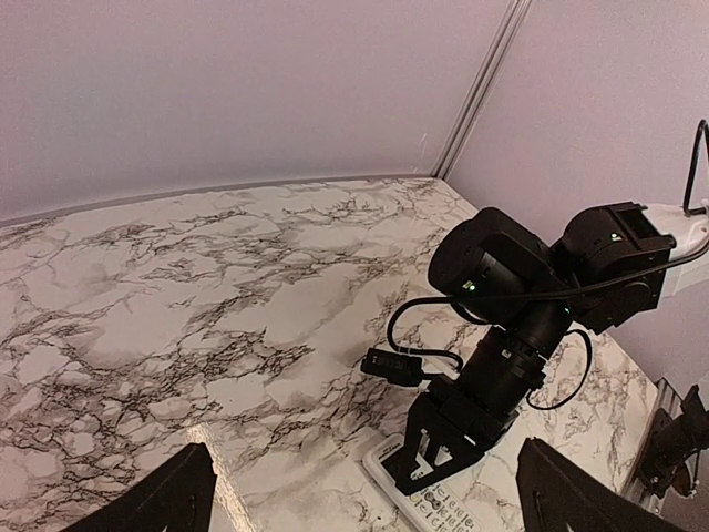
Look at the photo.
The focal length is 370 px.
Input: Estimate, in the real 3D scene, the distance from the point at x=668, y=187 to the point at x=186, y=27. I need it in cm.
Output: About 83.8 centimetres
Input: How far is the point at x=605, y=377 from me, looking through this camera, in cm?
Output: About 52.6 centimetres
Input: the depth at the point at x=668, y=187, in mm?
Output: About 528 millimetres
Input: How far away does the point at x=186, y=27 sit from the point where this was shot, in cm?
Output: About 38.4 centimetres
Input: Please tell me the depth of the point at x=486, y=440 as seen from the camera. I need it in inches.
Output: About 9.4 inches
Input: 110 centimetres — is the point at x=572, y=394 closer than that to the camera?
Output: Yes
